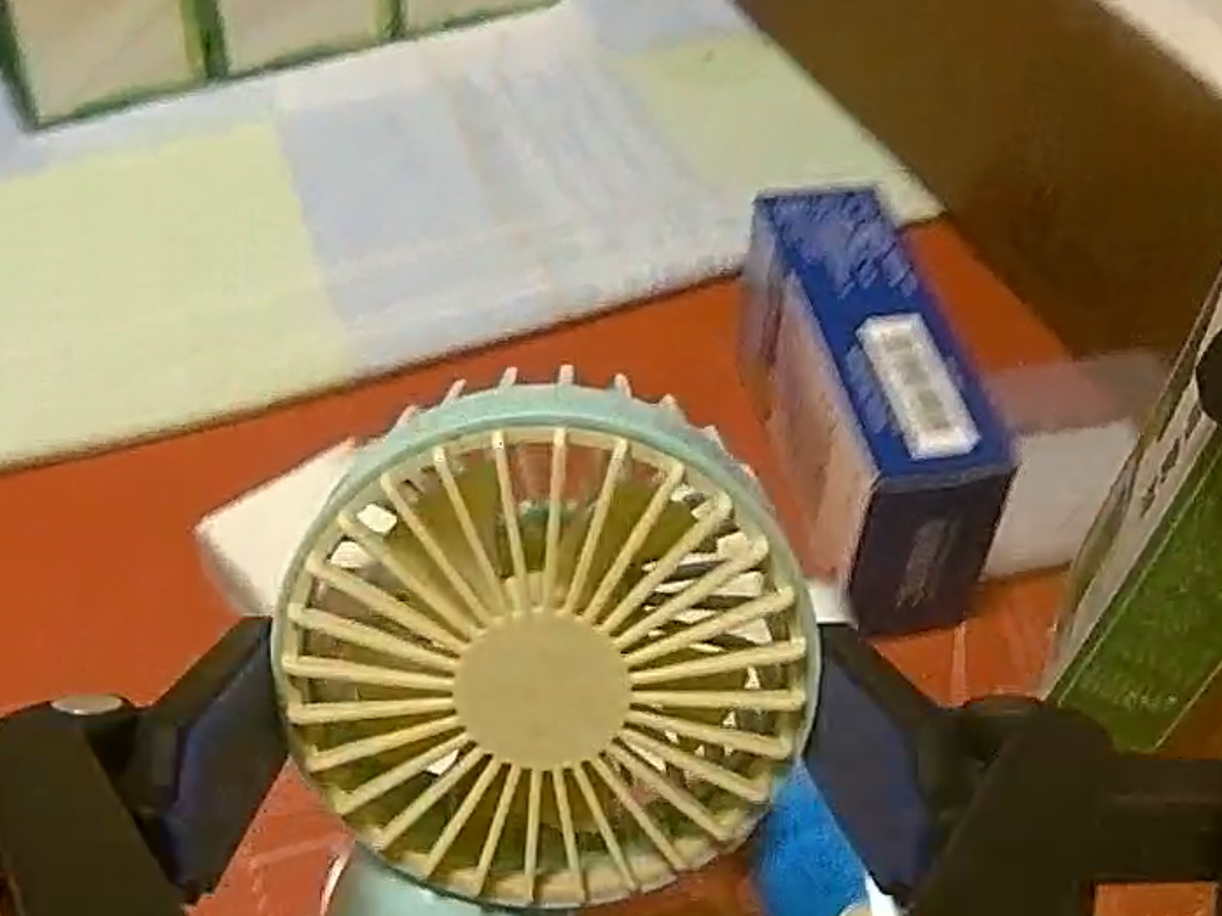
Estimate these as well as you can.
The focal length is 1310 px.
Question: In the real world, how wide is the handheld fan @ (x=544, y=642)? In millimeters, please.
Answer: 56

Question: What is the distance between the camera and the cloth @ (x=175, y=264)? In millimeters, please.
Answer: 451

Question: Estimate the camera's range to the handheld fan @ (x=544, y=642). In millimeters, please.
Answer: 134

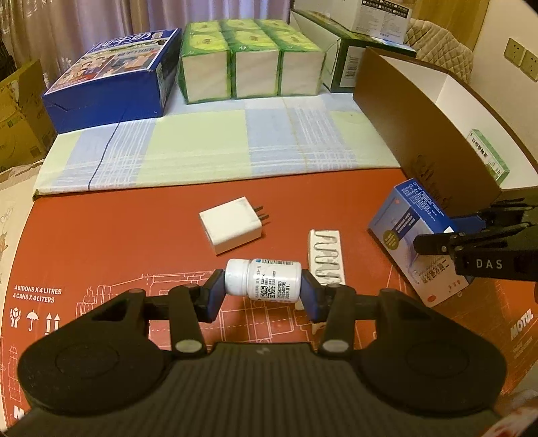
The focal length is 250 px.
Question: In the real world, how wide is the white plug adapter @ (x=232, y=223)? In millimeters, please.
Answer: 53

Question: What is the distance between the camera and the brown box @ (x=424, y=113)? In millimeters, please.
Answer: 261

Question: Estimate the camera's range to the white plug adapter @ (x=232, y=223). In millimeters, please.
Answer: 239

